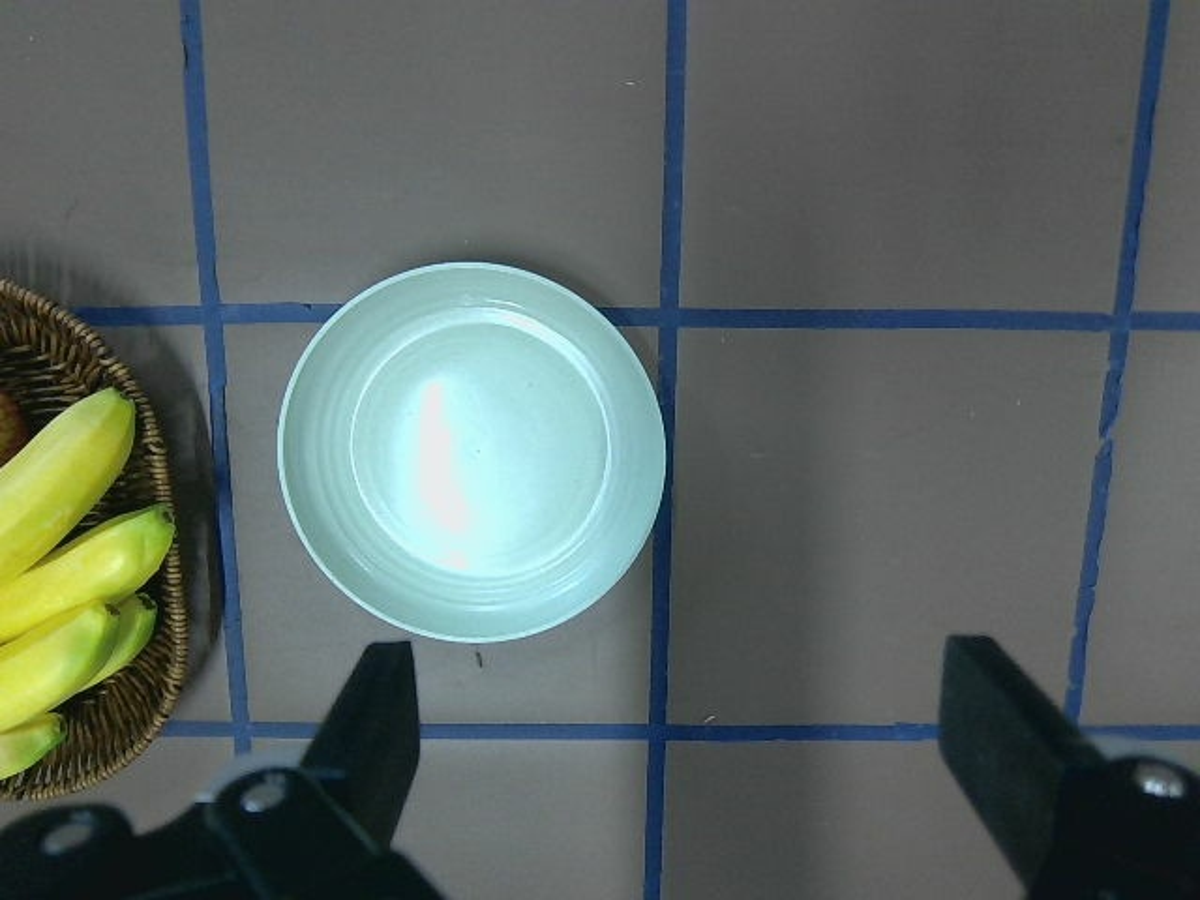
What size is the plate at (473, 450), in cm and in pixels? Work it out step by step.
Real size ≈ 19.5 cm
Edge pixels: (334, 316), (607, 589)
Size in the image = sqrt((607 - 334)^2 + (589 - 316)^2) = 386 px
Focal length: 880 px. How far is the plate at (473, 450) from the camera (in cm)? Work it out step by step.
Depth = focal length * real size / size in the image = 880 * 19.5 / 386 = 44.5 cm
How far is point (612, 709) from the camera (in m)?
0.498
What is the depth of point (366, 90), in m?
0.435
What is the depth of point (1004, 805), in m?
0.121
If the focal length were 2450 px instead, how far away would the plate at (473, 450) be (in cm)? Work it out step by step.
Depth = focal length * real size / size in the image = 2450 * 19.5 / 386 = 123.8 cm
